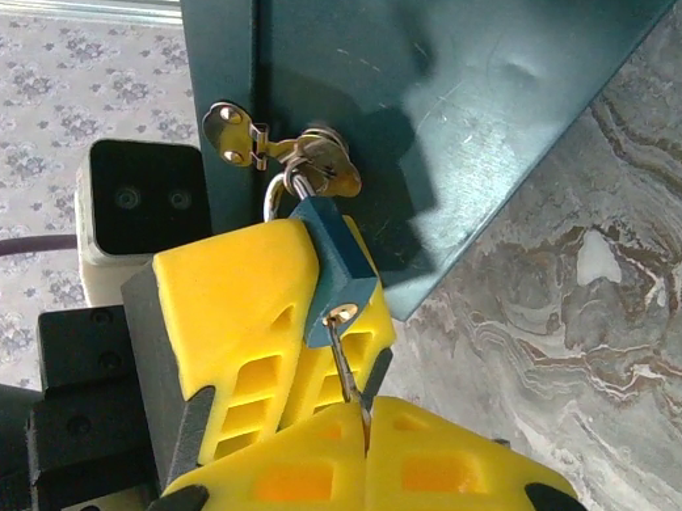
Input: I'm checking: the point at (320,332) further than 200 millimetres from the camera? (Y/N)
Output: N.
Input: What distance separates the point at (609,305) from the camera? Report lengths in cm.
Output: Roughly 15.3 centimetres.
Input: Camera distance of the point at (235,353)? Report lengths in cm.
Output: Roughly 10.4 centimetres.
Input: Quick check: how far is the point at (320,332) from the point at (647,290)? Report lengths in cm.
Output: Roughly 9.3 centimetres.
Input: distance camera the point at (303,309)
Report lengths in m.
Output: Roughly 0.108 metres.
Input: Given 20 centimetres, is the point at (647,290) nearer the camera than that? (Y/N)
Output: Y.
